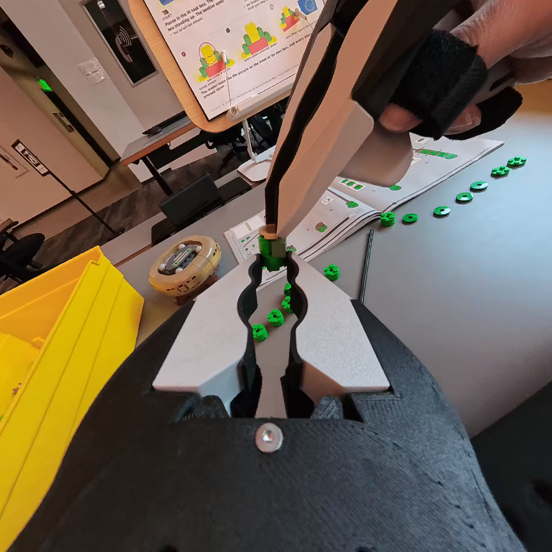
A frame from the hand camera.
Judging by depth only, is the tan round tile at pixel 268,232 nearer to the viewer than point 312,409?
Yes.
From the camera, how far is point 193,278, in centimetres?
28.2 cm.
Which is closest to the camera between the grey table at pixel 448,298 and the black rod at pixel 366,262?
The grey table.
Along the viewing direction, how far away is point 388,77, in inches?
3.2 in.
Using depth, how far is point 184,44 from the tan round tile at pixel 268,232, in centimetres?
47.2 cm.
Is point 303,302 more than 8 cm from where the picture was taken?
Yes.
